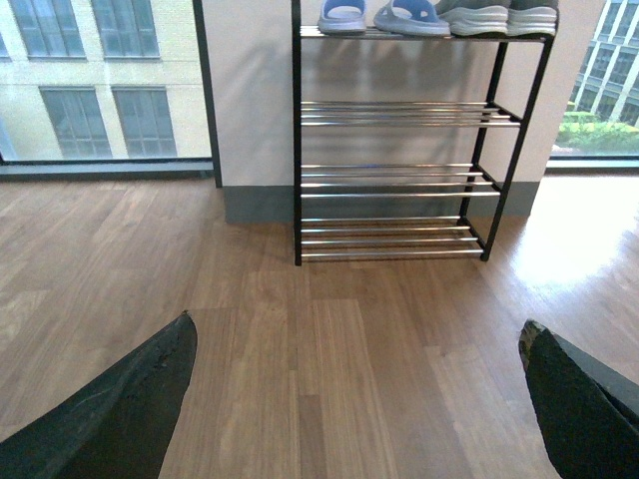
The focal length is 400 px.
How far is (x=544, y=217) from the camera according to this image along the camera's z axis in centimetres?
120.3

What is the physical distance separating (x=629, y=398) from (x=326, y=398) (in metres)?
0.649

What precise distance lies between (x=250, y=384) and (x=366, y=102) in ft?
2.373

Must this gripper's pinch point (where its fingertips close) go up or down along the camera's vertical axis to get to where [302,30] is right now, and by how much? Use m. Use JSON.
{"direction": "up", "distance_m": 0.447}

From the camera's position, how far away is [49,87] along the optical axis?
142.4cm

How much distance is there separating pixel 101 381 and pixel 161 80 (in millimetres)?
1589

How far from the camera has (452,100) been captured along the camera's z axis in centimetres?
103.2

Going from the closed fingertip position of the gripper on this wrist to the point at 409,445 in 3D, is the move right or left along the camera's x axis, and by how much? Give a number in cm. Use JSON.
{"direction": "right", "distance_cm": 12.9}

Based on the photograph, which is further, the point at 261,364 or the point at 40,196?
the point at 40,196

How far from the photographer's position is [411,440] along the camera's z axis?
0.611 meters

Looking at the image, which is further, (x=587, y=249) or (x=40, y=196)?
(x=40, y=196)

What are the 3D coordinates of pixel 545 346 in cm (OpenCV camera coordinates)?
(5.0, 2.2, 8.7)

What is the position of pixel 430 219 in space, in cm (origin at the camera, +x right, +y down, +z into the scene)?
(33.4, -7.8, 119.2)

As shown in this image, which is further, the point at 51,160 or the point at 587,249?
the point at 51,160

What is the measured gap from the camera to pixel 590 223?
116.7 centimetres

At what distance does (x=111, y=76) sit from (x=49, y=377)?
1.135m

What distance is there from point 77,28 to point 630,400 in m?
1.724

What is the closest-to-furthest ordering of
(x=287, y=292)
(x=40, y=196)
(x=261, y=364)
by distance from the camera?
(x=261, y=364)
(x=287, y=292)
(x=40, y=196)

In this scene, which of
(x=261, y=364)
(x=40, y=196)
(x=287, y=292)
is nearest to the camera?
(x=261, y=364)

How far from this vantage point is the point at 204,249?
1074mm

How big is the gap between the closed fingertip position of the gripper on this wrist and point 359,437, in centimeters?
58.5

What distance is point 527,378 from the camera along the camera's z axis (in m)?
0.095

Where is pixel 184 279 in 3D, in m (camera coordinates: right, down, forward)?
(-0.324, 0.084, 0.956)

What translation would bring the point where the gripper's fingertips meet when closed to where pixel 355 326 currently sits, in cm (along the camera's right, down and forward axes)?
(6.7, 14.6, 71.7)

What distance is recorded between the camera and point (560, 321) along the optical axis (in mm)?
823

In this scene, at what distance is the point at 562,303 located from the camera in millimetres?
870

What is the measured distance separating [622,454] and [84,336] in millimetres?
904
